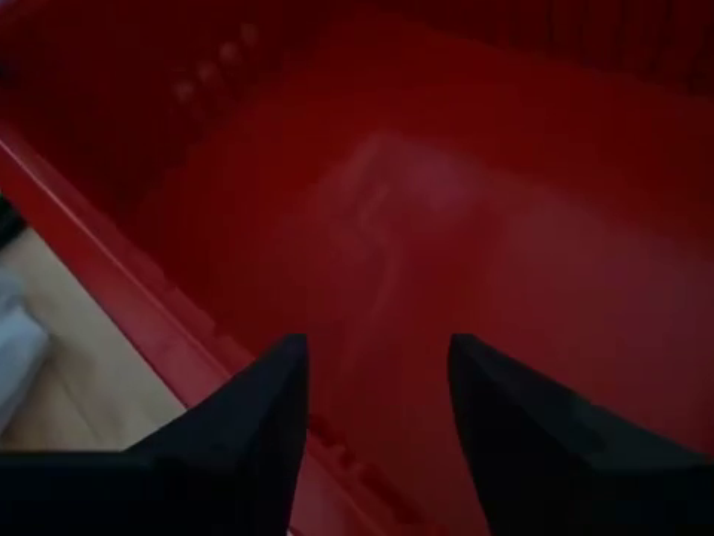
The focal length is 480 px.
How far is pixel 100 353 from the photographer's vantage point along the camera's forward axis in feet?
1.521

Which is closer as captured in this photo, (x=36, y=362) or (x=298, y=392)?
(x=298, y=392)

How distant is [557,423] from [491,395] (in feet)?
0.056

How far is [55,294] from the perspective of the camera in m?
0.522

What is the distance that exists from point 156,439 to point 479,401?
5.6 centimetres

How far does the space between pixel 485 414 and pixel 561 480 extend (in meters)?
0.023

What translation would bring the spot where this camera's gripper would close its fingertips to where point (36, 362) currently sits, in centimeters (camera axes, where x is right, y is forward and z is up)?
(-30.1, 32.3, -6.9)

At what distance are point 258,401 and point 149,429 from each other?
0.392 metres

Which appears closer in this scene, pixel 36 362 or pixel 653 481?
pixel 653 481

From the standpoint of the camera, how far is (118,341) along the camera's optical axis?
0.466 metres

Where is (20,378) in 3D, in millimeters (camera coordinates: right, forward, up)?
(-299, 413, -98)

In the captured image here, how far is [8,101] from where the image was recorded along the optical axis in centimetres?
30.4

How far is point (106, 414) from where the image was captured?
0.427 meters

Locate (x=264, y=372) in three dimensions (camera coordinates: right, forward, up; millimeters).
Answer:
(-16, 83, -18)

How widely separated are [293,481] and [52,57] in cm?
35.6

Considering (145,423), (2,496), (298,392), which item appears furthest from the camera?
(145,423)

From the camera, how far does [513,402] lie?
7.7 centimetres

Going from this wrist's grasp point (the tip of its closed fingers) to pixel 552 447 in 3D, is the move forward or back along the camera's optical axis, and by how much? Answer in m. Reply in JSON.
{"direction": "back", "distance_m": 0.043}

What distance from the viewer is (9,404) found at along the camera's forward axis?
1.338 ft

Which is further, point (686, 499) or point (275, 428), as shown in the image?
point (275, 428)

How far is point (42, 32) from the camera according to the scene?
0.313m

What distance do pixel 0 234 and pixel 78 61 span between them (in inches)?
14.40

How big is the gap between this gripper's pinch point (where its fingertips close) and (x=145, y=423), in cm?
37.5

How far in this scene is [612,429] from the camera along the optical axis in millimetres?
67

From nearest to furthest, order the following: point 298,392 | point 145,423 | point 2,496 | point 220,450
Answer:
point 2,496
point 220,450
point 298,392
point 145,423

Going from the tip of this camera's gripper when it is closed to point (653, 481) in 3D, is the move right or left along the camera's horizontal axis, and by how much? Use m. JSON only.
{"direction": "right", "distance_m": 0.025}

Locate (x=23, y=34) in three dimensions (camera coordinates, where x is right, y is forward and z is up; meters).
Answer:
(-0.219, 0.306, 0.153)
